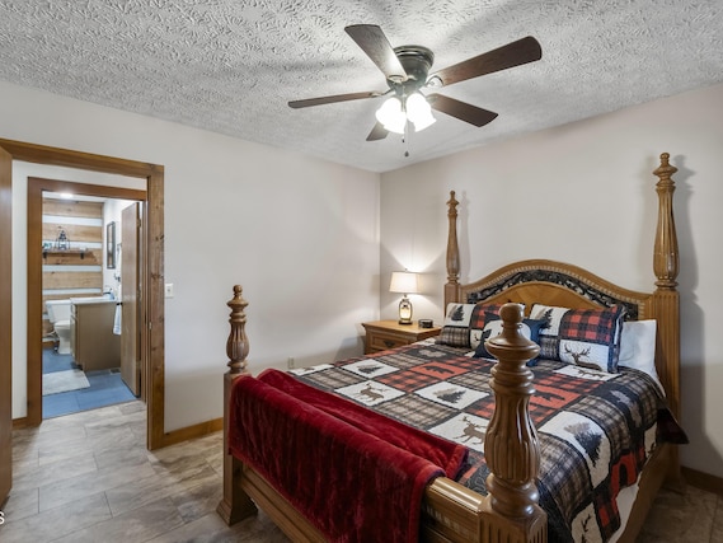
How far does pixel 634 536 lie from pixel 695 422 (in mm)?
1082

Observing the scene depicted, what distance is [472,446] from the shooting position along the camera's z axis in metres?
1.42

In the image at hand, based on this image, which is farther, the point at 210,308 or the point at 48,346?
the point at 48,346

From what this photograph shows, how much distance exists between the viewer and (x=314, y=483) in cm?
146

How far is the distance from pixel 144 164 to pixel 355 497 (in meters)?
2.63

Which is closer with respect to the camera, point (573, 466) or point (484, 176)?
point (573, 466)

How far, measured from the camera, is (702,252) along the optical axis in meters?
2.46

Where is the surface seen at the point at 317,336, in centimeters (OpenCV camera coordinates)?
(-46, 66, 382)

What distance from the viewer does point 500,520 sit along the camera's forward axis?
94cm

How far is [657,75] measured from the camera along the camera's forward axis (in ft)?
7.47

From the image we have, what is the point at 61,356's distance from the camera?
17.1ft

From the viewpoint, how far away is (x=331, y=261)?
392 centimetres

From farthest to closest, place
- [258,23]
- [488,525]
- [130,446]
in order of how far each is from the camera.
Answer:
[130,446], [258,23], [488,525]

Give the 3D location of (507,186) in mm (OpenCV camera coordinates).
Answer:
(1272, -743, 3349)

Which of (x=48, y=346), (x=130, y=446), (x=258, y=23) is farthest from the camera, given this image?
(x=48, y=346)

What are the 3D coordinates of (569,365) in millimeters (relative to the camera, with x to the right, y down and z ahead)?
(1334, 605, 2480)

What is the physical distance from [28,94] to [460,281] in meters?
3.54

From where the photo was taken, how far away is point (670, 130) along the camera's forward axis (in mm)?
2569

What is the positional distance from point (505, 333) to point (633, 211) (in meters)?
2.41

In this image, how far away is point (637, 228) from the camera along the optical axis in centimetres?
270

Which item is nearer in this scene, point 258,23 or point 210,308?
point 258,23

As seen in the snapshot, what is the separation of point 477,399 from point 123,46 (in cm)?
253

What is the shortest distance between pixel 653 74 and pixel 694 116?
1.64ft
